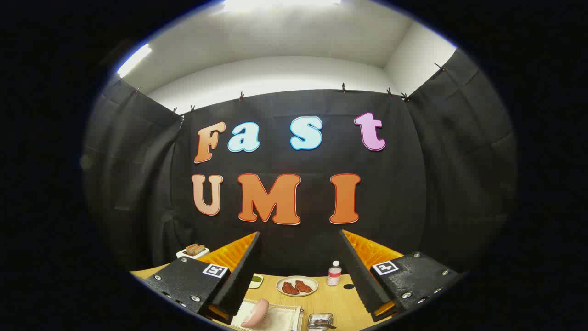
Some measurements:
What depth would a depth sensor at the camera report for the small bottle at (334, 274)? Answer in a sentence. Looking through the camera, the small bottle at (334, 274) is about 0.503 metres away.
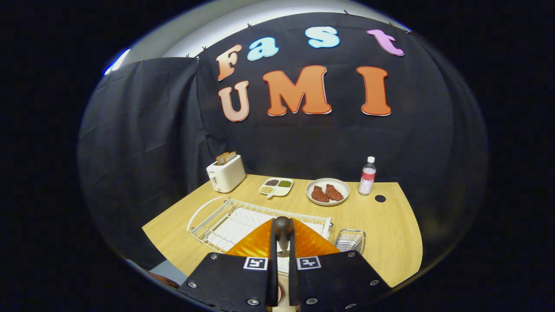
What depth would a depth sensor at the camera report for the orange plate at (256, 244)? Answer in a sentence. Looking through the camera, the orange plate at (256, 244) is about 0.088 metres away.
